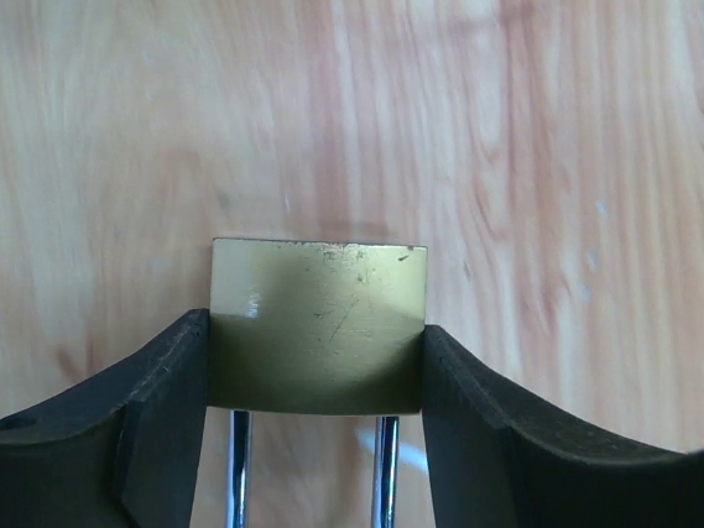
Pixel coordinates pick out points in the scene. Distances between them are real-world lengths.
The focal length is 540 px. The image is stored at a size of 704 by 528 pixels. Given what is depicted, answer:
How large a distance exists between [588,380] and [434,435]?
8.3 centimetres

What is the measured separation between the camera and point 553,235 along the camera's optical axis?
0.562ft

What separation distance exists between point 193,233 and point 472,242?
0.275 feet

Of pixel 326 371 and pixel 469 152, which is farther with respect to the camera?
pixel 469 152

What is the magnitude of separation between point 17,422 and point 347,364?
3.02 inches

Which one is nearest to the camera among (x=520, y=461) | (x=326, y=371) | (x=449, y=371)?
(x=520, y=461)

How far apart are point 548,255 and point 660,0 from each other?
86 millimetres

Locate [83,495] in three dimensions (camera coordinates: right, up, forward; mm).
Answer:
(-32, -28, 62)

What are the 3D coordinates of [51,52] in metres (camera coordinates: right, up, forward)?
(-0.082, 0.058, 0.141)

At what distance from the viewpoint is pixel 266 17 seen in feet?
0.491

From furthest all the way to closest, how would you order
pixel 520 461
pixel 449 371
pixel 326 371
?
pixel 326 371, pixel 449 371, pixel 520 461

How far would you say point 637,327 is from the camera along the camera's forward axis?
18.0 centimetres

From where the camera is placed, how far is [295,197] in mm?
156

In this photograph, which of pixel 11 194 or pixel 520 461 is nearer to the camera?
pixel 520 461

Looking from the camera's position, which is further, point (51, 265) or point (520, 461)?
point (51, 265)

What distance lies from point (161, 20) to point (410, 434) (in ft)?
0.469

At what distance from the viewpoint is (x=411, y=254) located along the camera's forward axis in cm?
13.6

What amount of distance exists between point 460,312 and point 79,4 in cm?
14.1

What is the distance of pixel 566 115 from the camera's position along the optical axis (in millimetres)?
168

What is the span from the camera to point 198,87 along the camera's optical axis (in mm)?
148

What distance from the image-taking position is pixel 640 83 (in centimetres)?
17.2

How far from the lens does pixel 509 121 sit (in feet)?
0.542

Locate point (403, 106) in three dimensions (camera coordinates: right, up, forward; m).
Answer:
(0.015, 0.046, 0.159)
